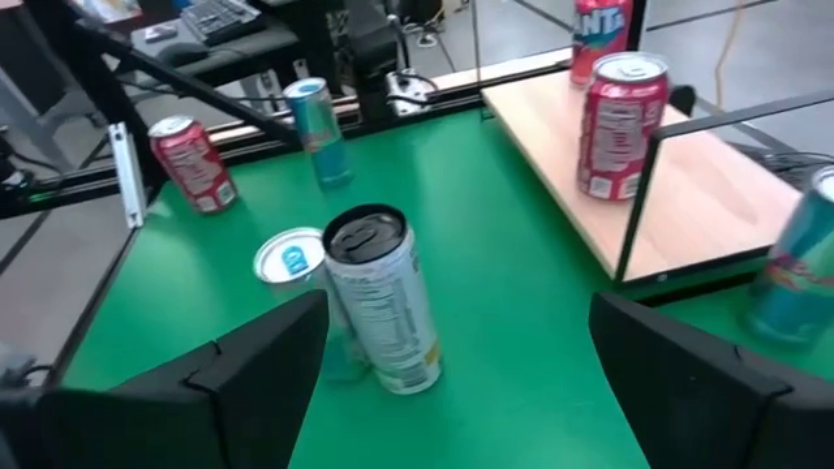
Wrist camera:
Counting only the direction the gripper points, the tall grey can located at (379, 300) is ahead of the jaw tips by 13 centimetres.
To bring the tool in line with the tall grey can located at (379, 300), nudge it left.
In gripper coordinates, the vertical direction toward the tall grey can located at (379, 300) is down.
